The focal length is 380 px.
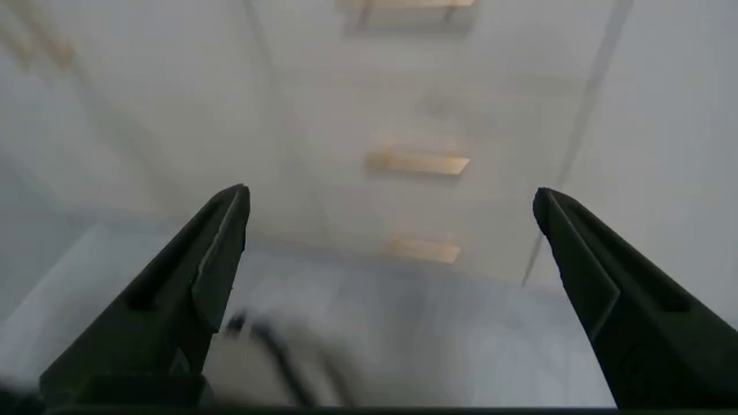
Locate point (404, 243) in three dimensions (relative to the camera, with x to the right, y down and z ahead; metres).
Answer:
(0.072, 0.075, 0.748)

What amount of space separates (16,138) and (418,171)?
94.6 cm

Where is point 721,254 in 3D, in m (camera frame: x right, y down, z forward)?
(0.510, 0.070, 0.542)

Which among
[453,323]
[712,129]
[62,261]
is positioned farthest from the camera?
[62,261]

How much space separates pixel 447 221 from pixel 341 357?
37.2cm

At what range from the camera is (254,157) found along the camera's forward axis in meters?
0.676

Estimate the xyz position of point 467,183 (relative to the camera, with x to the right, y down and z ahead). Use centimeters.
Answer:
(15.2, -3.3, 57.5)

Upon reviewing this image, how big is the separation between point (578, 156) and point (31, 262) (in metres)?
1.325

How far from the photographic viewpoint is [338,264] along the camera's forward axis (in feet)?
3.057

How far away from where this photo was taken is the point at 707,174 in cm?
45.3

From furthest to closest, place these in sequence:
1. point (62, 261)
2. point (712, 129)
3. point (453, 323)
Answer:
point (62, 261), point (453, 323), point (712, 129)

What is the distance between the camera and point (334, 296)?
2.888 ft

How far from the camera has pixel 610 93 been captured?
413mm

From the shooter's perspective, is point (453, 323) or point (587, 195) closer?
point (587, 195)

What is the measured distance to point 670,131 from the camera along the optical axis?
427 millimetres

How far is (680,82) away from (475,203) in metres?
0.292

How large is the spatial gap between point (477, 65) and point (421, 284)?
0.548 m

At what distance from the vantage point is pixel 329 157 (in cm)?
61.6

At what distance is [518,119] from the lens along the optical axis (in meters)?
0.469

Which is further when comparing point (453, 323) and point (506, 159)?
point (453, 323)

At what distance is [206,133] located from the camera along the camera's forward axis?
0.661 metres

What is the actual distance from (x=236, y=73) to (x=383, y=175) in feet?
0.871

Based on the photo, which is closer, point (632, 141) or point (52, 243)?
point (632, 141)
